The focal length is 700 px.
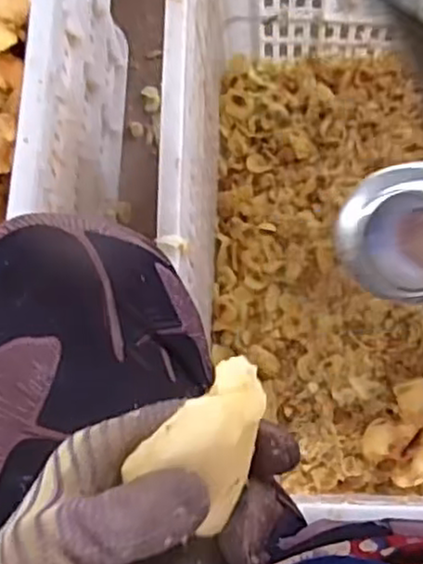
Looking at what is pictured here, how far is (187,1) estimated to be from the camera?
0.569 meters

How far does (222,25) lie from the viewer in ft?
2.539

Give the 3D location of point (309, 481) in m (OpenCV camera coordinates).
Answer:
(0.101, 0.207, 0.692)

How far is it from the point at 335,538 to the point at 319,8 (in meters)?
0.574

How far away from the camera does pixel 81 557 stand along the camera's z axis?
0.220 meters

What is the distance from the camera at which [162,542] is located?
0.221 m

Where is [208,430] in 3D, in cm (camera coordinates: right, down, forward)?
(-0.1, 5.1, 23.3)

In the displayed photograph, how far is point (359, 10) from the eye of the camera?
2.418 feet

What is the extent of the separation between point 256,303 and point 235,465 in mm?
513

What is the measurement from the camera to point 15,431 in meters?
0.335

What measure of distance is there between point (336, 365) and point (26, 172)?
0.352m

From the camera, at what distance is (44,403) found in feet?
1.093

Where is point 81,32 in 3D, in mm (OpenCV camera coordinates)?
(-113, -220, 685)

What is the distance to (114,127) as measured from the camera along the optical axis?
2.696 feet

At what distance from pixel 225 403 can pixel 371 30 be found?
0.639m

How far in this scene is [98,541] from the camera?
0.221 m

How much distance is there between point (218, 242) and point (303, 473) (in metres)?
0.263

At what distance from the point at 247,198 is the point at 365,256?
1.580 ft
